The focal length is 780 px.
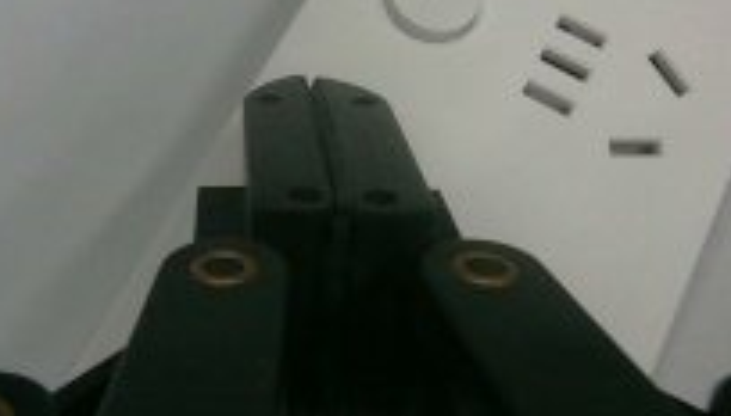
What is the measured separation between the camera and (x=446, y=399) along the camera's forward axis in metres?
0.075

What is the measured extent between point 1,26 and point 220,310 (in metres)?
0.104

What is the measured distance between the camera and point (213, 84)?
5.78 inches

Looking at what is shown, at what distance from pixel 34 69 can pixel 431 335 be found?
4.08 inches

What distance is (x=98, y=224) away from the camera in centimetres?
13.6

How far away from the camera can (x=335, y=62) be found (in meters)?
0.119

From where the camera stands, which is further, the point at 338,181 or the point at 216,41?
the point at 216,41

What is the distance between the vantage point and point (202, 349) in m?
0.064

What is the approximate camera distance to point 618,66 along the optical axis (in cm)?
12.6

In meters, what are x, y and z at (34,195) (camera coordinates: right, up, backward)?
(-0.061, 0.002, -0.136)

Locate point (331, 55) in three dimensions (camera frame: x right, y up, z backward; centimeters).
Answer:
(-0.6, 2.3, -12.0)

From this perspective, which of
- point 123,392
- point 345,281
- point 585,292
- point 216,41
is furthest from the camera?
point 216,41

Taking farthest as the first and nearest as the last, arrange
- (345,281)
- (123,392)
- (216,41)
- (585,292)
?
(216,41), (585,292), (345,281), (123,392)

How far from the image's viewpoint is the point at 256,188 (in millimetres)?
83

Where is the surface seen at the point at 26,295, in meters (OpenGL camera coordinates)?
(-0.060, -0.016, -0.131)

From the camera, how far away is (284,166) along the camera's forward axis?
3.42 inches

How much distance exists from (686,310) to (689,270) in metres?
0.034

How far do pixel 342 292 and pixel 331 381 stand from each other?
0.034 ft

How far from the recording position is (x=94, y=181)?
0.138m

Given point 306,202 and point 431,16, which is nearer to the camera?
point 306,202
